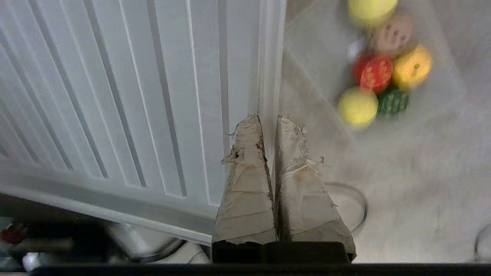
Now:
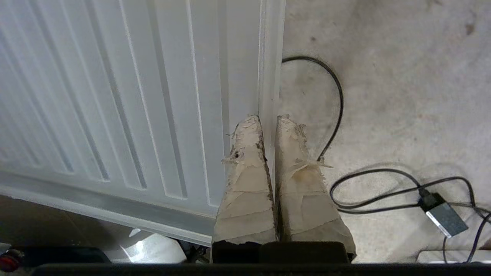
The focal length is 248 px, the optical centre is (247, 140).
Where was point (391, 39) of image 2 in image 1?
[442, 113]
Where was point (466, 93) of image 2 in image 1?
[479, 165]
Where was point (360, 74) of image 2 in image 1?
[405, 134]
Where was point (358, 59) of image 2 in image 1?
[410, 122]
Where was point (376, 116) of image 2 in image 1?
[404, 167]
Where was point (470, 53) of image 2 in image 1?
out of view
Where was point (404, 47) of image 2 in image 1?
[449, 121]
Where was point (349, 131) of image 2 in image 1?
[378, 174]
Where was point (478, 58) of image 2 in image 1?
out of view
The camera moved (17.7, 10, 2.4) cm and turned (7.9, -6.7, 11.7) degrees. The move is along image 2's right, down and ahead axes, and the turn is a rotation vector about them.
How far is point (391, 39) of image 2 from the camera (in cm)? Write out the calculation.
Same point in image 1: (442, 113)
Lens distortion: small
Without the rotation = (442, 113) rotated by (-7.9, 6.7, -11.7) degrees = (482, 101)
Shift in x = 482 − 391 = 91 px
Pixels from centre = 482 − 247 = 235 px
Depth = (focal length × move right − pixels from centre × move ahead) ÷ shift = (248 × 17.7 − 235 × 2.4) ÷ 91 = (4389.6 − 564) ÷ 91 = 3825.6 ÷ 91 = 42.0 cm
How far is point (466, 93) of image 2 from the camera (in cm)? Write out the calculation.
Same point in image 1: (479, 165)
Lens distortion: small
Without the rotation = (479, 165) rotated by (-7.9, 6.7, -11.7) degrees = (547, 147)
Shift in x = 547 − 466 = 81 px
Pixels from centre = 547 − 247 = 300 px
Depth = (focal length × move right − pixels from centre × move ahead) ÷ shift = (248 × 17.7 − 300 × 2.4) ÷ 81 = (4389.6 − 720) ÷ 81 = 3669.6 ÷ 81 = 45.3 cm
